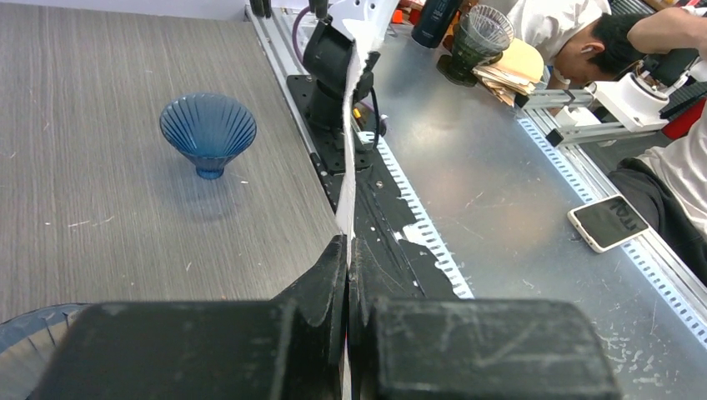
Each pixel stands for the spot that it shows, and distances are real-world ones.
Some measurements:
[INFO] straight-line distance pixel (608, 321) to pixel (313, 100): 0.516 meters
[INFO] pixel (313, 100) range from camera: 0.517 meters
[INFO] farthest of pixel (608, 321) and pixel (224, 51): pixel (224, 51)
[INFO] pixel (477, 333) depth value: 0.032 meters
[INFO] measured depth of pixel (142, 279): 0.343 meters
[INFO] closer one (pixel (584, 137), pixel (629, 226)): pixel (629, 226)
